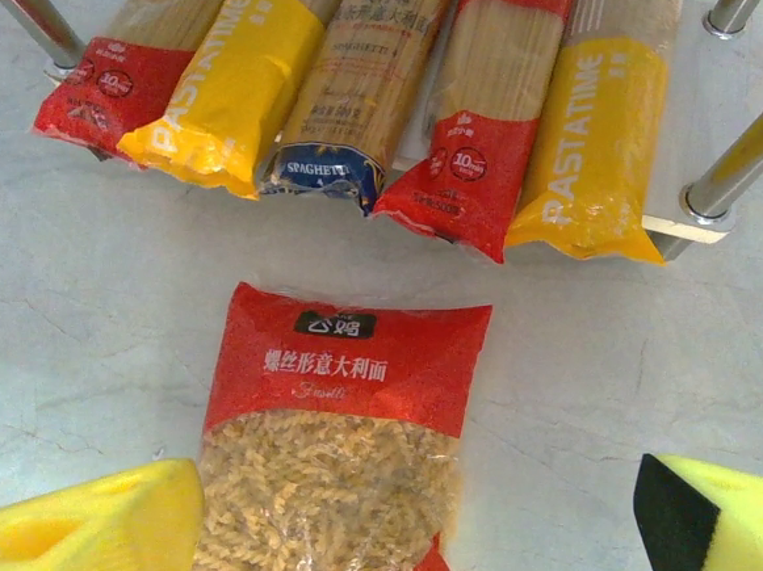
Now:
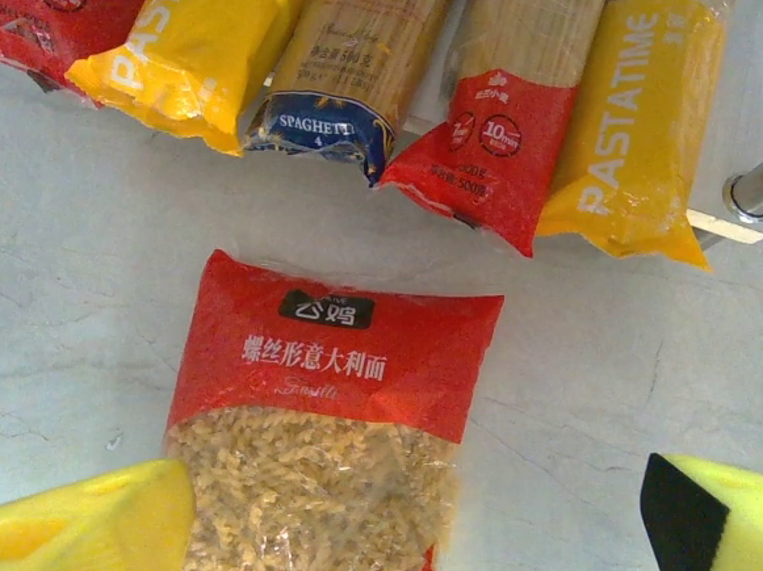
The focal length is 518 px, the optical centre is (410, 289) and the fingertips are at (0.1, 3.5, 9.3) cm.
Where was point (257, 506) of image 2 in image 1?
[280, 497]
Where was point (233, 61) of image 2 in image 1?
[248, 123]
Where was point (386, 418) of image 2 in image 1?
[390, 414]
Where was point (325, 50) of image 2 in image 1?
[322, 108]
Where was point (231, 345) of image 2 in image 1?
[254, 359]
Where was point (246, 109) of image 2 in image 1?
[260, 161]
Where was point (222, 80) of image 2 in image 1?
[240, 139]
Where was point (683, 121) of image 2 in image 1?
[629, 140]
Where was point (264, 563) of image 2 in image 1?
[288, 548]
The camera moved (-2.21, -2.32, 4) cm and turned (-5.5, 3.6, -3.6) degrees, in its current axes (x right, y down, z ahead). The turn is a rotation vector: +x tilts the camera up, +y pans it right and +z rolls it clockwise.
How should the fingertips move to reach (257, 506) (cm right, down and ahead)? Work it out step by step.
In image 1: (280, 497)
Lens distortion: small
With the camera's turn undone = (280, 497) rotated by (5.5, -3.6, 3.6) degrees = (238, 435)
Parallax in y = 435 - 506 = -71 px
Pixels from centre = 435 - 289 = 146 px
Depth = (focal length · move down - pixels from centre · move ahead) / parallax = (518 · (-2.32) - 146 · 4) / (-71) = (-1201.76 - 584) / (-71) = -1785.76 / (-71) = 25.2 cm
Right of the camera = (x - centre x) · depth / focal length = (257 - 410) · 25.2 / 518 = -7.4 cm
Down from the camera = (y - centre y) · depth / focal length = (506 - 289) · 25.2 / 518 = 10.6 cm
Offset = (right, down, depth) - fingertips = (-7.4, 10.6, 25.2) - (0.1, 3.5, 9.3) = (-7.5, 7.1, 15.9) cm
Is that point where the fingertips would close? no
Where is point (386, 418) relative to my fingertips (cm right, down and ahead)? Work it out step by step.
In image 1: (390, 414)
Lens distortion: small
With the camera's turn undone = (390, 414) rotated by (5.5, -3.6, 3.6) degrees = (352, 360)
Parallax in y = 360 - 418 = -58 px
Pixels from centre = 360 - 289 = 71 px
Depth = (focal length · move down - pixels from centre · move ahead) / parallax = (518 · (-2.32) - 71 · 4) / (-58) = (-1201.76 - 284) / (-58) = -1485.76 / (-58) = 25.6 cm
Right of the camera = (x - centre x) · depth / focal length = (386 - 410) · 25.6 / 518 = -1.2 cm
Down from the camera = (y - centre y) · depth / focal length = (418 - 289) · 25.6 / 518 = 6.4 cm
Offset = (right, down, depth) - fingertips = (-1.2, 6.4, 25.6) - (0.1, 3.5, 9.3) = (-1.3, 2.9, 16.3) cm
Is that point where the fingertips would close? no
